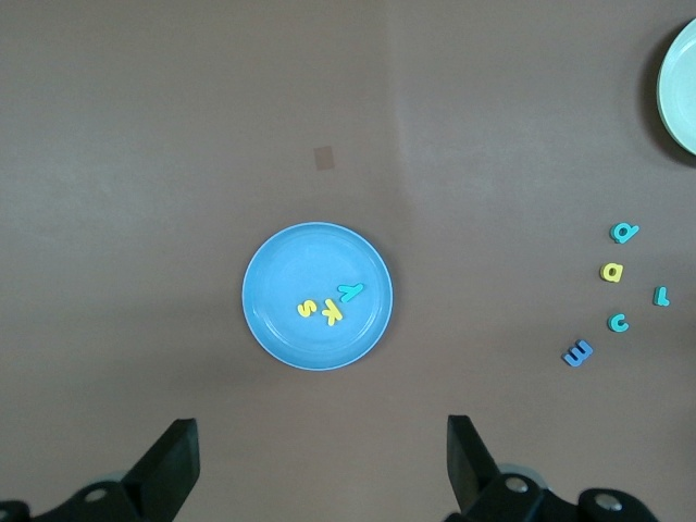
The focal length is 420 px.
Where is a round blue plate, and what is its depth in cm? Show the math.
Pixel: (272, 315)
Edge pixels: (241, 296), (393, 296)
Span in the image = 393 - 241 = 152 px
Physical span ~ 19.9 cm
Distance from the camera = focal length * physical span / span in the image = 420 * 19.9 / 152 = 55.0 cm
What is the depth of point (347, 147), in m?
0.558
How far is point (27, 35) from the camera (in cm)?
54.5
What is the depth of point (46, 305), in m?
0.582
